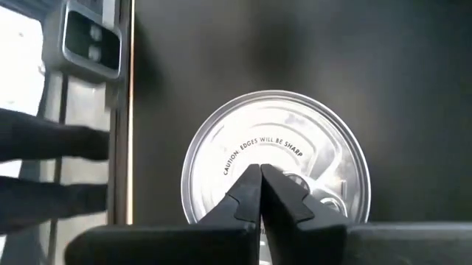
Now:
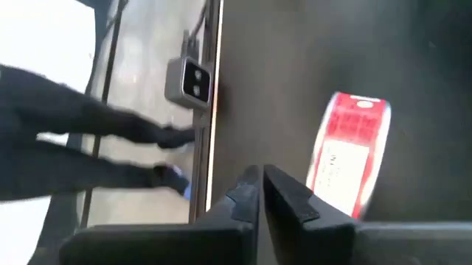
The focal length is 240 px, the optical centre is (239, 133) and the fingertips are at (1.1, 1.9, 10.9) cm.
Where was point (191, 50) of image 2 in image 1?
[88, 1]
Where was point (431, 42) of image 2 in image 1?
out of view
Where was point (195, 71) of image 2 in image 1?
[90, 25]
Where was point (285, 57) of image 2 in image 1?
out of view
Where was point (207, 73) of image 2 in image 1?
[114, 33]
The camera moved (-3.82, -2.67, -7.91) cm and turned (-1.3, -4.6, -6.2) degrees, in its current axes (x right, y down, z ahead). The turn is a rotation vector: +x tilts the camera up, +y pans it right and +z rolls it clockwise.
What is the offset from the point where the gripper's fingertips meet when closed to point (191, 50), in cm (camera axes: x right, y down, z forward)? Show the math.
Match in image 1: (88, 1)
Lens distortion: small
With the camera's turn undone = (88, 1) rotated by (1.3, 4.6, 6.2) degrees = (127, -14)
Shift in x = 127 - 191 = -64 px
Pixels from centre = 127 - 239 = -112 px
Depth = (focal length * move right - pixels from centre * move ahead) / shift = (240 * (-3.82) - (-112) * (-7.91)) / (-64) = (-916.8 - 885.92) / (-64) = -1802.72 / (-64) = 28.2 cm
Right of the camera = (x - centre x) * depth / focal length = (191 - 239) * 28.2 / 240 = -5.6 cm
Down from the camera = (y - centre y) * depth / focal length = (50 - 133) * 28.2 / 240 = -9.8 cm
From the fingertips = (right, down, depth) - fingertips = (-5.6, -9.8, 28.2) - (1.1, 1.9, 10.9) = (-6.7, -11.7, 17.3) cm
Between the fingers? no
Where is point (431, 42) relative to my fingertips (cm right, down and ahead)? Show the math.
Match in image 1: out of view, so can't triangulate
Depth ≈ 19.4 cm
Right of the camera ≈ 15.7 cm
Down from the camera ≈ -7.5 cm
From the fingertips = (right, down, depth) - fingertips = (15.7, -7.5, 19.4) - (1.1, 1.9, 10.9) = (14.6, -9.4, 8.5) cm
Between the fingers? no
